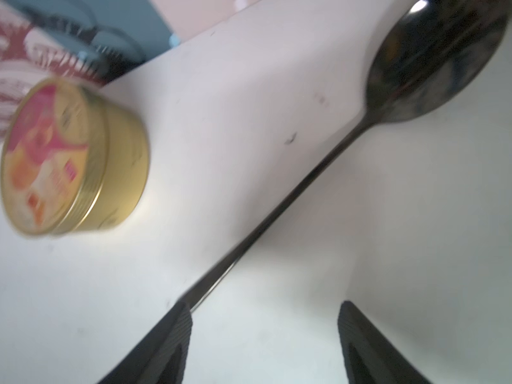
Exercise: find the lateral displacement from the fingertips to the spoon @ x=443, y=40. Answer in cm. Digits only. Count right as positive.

+7.4

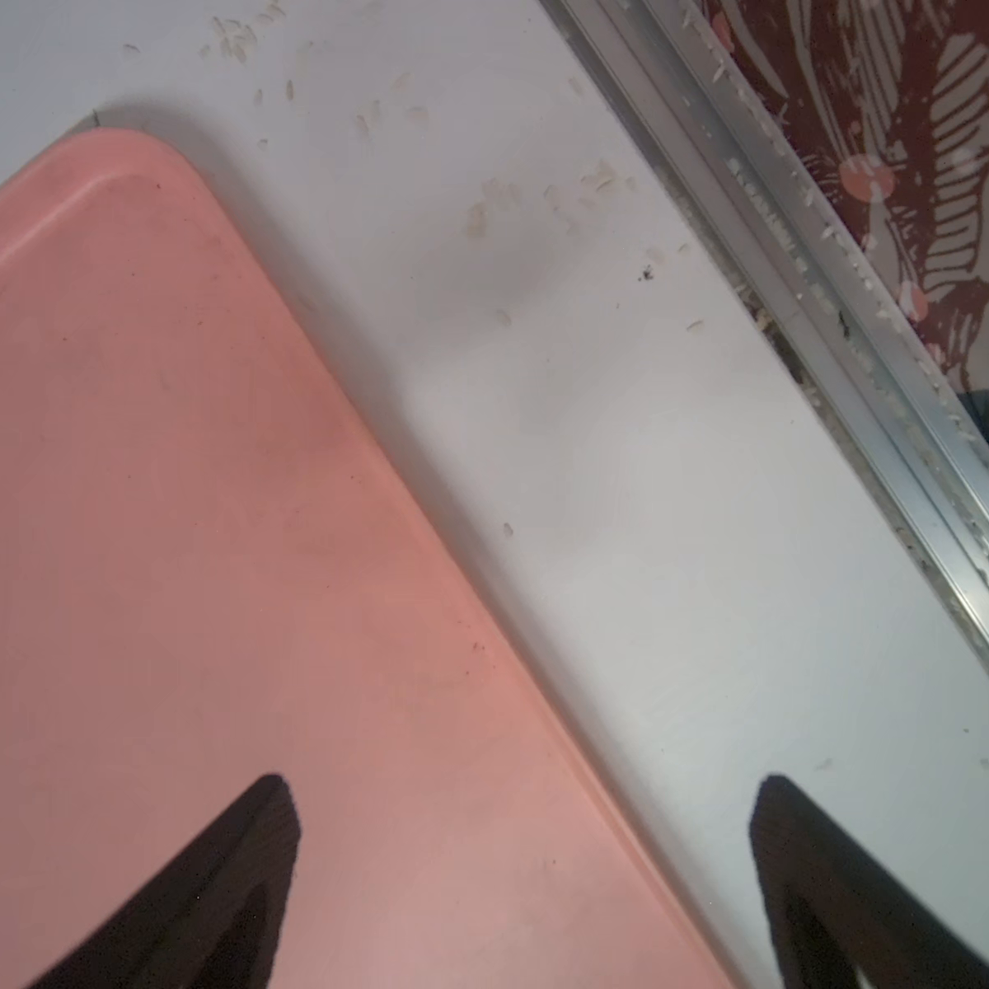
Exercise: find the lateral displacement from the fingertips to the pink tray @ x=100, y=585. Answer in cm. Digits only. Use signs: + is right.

-14.3

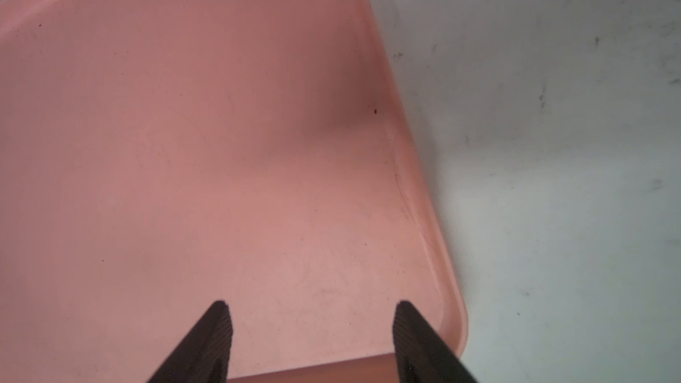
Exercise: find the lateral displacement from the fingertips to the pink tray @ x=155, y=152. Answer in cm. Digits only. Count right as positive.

-9.8

